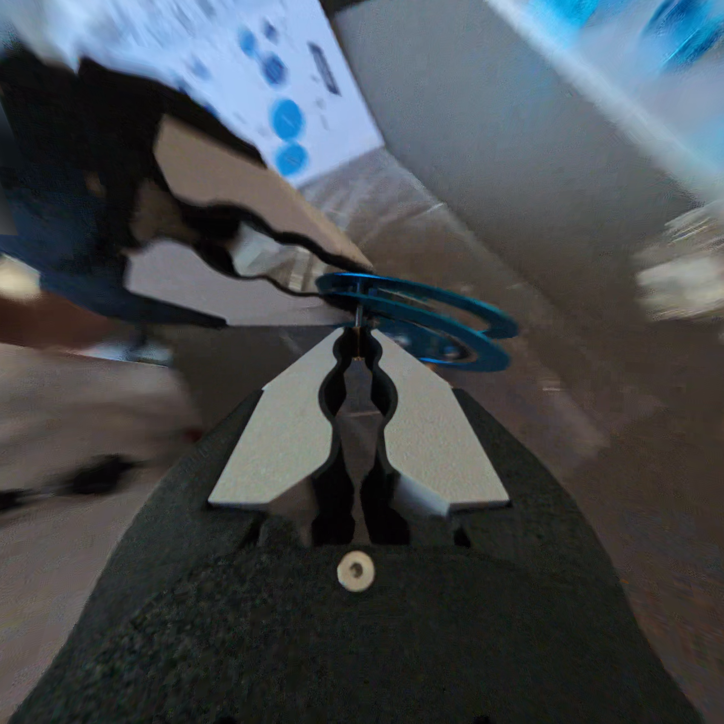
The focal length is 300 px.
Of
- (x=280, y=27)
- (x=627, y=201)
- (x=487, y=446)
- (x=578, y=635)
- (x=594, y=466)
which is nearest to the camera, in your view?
(x=578, y=635)

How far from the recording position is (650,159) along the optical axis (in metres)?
0.23

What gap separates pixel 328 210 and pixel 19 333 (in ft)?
0.96

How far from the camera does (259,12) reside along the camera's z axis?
1.031ft

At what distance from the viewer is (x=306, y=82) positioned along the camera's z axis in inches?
11.83

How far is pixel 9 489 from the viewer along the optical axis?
199 millimetres

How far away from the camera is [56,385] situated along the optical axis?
267 millimetres

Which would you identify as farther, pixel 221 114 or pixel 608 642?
pixel 221 114

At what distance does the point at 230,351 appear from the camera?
0.28 metres

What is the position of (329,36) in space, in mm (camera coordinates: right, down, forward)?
(-32, -324, 302)

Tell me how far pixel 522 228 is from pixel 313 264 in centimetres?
17.5

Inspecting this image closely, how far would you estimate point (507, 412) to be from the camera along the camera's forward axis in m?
0.22

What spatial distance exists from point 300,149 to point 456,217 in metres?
0.17

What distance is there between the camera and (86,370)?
0.966 feet

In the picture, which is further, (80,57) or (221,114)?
(221,114)

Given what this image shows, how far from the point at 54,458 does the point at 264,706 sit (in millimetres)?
289

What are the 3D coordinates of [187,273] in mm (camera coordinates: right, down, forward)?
(-73, -37, 127)
